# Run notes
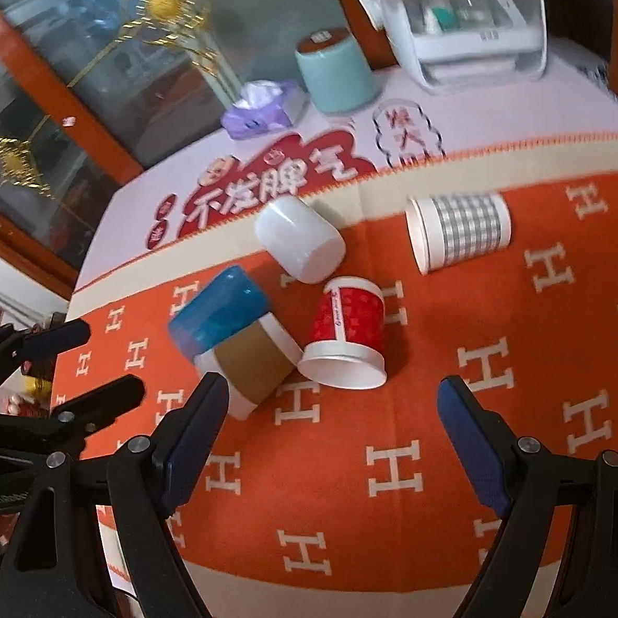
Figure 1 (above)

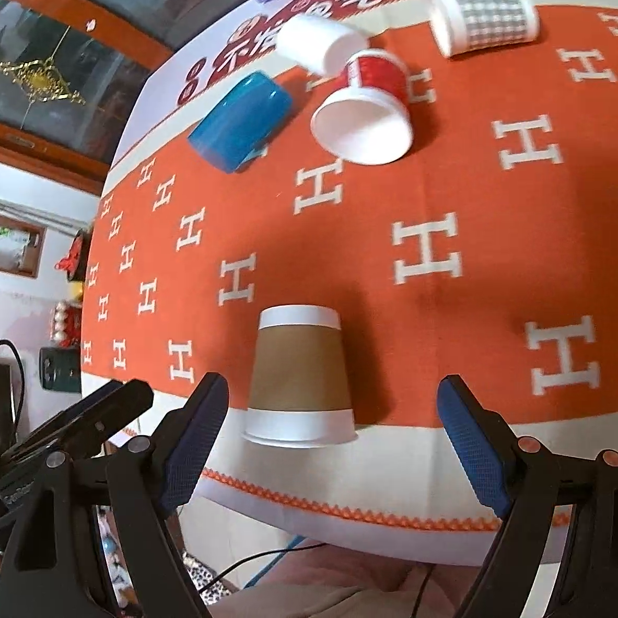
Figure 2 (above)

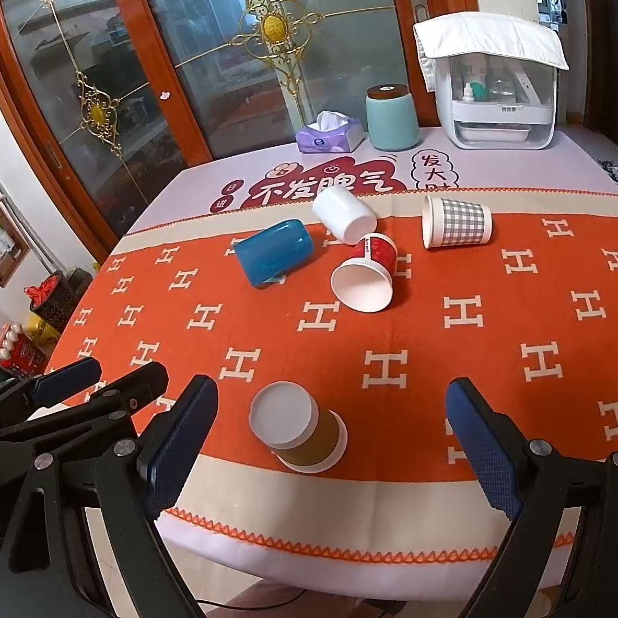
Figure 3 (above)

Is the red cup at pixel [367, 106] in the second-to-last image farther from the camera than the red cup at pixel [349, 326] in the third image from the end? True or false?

false

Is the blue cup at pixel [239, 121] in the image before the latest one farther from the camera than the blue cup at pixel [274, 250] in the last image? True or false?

false

